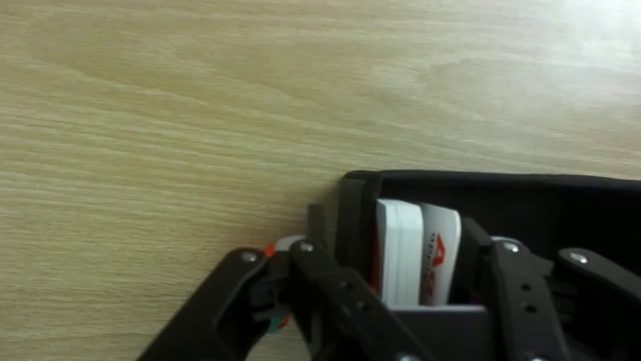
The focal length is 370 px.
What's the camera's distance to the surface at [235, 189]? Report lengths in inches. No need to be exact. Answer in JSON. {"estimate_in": 9}
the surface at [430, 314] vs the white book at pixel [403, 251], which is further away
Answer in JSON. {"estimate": "white book at pixel [403, 251]"}
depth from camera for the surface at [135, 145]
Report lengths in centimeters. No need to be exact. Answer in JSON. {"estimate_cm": 21}
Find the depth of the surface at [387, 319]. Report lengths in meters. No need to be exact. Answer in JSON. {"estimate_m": 0.08}
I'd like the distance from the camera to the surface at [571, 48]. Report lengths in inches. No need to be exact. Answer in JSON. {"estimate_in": 10}
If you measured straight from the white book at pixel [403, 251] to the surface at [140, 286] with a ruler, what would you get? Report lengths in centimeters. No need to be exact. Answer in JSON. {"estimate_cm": 15}
